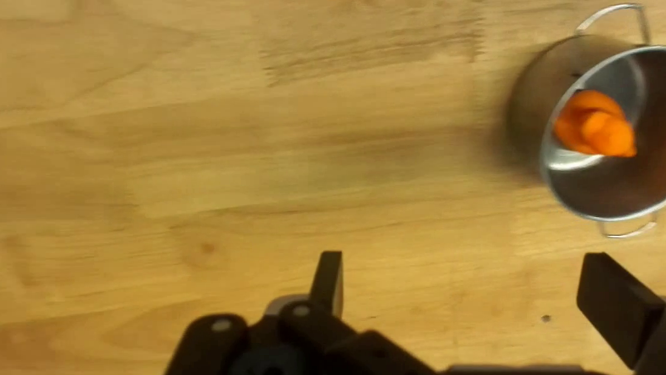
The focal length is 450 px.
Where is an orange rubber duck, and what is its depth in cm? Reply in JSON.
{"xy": [597, 125], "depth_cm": 24.5}
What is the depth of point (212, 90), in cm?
27.8
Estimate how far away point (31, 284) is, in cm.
34.5
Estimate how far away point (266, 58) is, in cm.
27.0
